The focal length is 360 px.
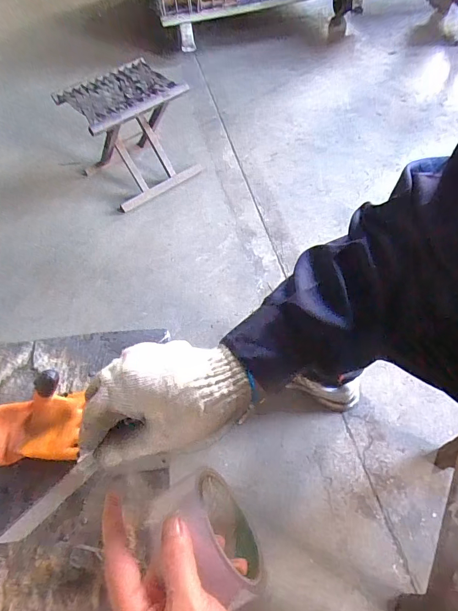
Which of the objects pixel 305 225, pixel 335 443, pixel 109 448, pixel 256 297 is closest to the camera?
pixel 109 448

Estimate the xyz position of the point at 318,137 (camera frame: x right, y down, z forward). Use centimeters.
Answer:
(34.4, -64.7, 139.3)

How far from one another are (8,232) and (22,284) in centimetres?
24.8

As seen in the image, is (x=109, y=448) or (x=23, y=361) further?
(x=23, y=361)

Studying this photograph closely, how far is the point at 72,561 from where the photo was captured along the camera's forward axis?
43.0cm

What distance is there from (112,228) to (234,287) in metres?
0.468

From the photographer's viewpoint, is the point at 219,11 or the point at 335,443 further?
the point at 219,11

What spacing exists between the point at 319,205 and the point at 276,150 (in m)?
0.341

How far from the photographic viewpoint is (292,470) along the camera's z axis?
0.723 meters

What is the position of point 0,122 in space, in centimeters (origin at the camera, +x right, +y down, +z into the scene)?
(-93.1, -74.7, 147.8)

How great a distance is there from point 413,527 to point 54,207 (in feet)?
4.238

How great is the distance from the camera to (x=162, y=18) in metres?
1.697

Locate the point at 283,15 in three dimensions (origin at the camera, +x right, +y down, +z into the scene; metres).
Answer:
(0.309, -1.633, 2.040)

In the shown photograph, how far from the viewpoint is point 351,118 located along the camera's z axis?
57.43 inches

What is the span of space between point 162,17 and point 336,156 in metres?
1.131

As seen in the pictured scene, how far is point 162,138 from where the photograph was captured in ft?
4.253

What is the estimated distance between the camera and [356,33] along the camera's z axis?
200.0 centimetres

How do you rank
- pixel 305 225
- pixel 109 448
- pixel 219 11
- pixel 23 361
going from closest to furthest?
pixel 109 448 < pixel 23 361 < pixel 305 225 < pixel 219 11

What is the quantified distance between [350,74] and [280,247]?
114.0cm

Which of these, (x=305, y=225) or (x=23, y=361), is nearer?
(x=23, y=361)

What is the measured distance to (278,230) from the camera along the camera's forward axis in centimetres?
110.0

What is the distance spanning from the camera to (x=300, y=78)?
167.0 centimetres

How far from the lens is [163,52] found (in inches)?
73.20
